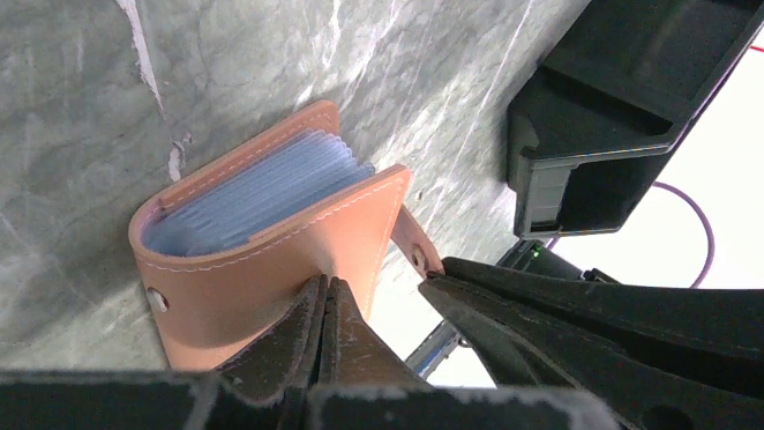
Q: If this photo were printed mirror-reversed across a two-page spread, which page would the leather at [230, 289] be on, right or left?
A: right
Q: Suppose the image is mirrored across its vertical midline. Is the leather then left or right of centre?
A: right
